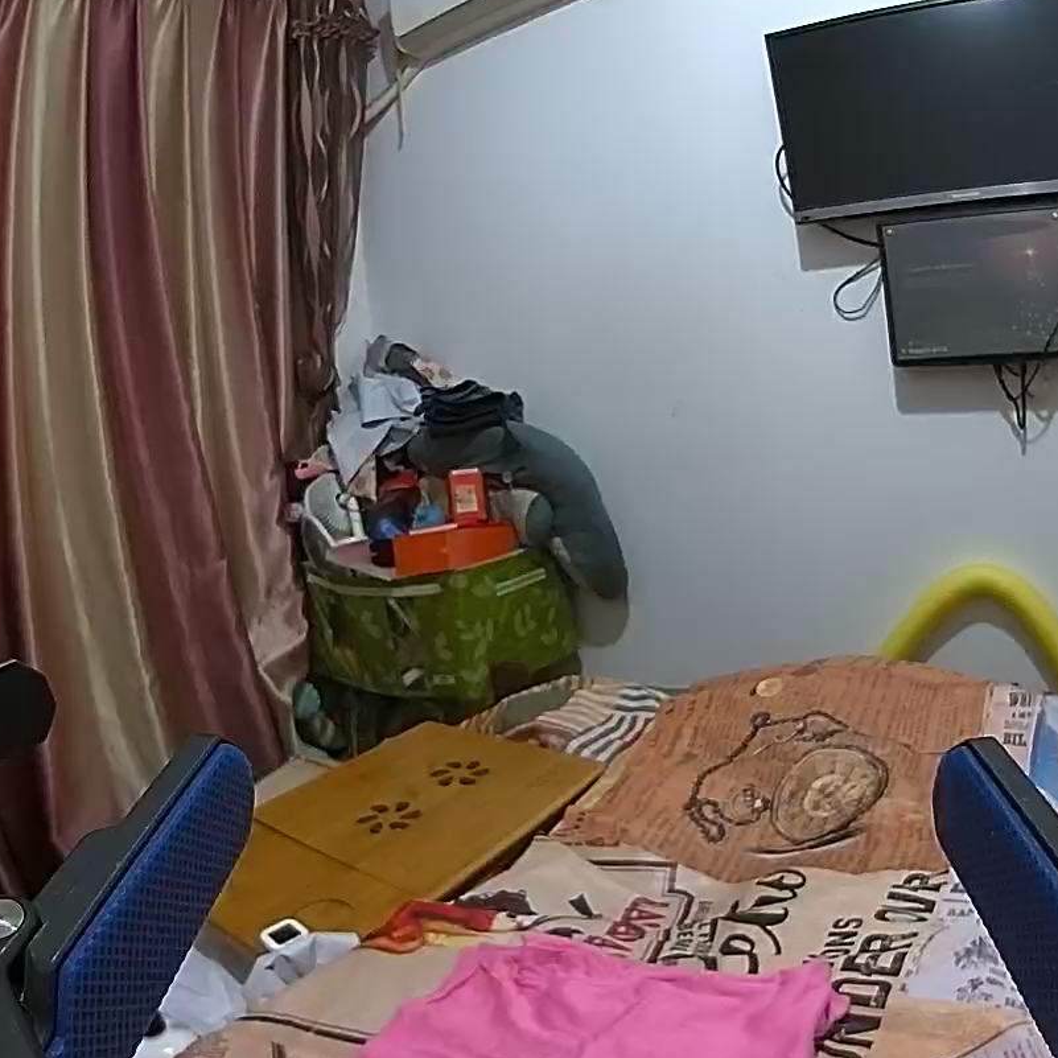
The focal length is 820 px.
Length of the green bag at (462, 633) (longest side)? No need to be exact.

About 671 mm

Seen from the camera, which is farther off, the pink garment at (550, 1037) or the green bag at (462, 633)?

The green bag

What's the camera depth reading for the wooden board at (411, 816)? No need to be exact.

About 928 mm

